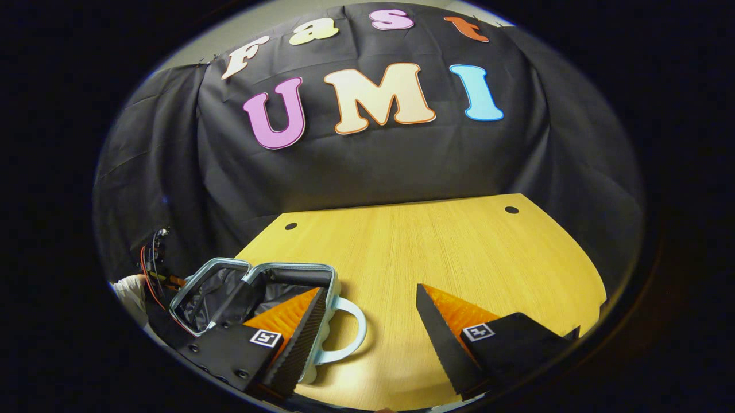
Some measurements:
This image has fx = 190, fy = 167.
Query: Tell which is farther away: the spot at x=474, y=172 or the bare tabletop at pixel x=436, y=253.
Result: The spot at x=474, y=172 sits farther back.
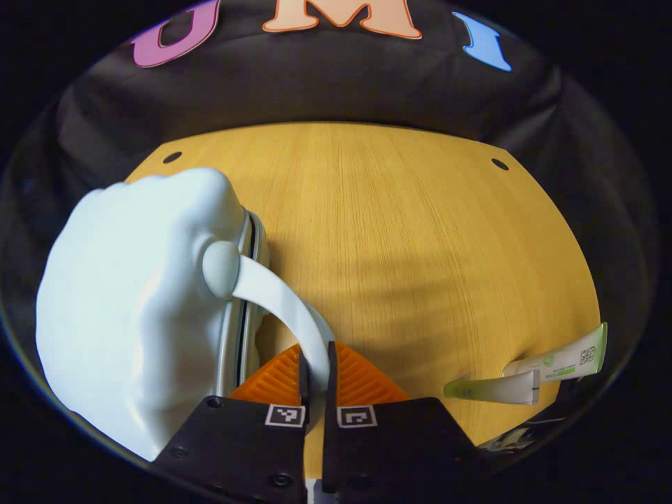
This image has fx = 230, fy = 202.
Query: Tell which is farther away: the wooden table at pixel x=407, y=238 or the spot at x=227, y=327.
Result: The wooden table at pixel x=407, y=238 sits farther back.
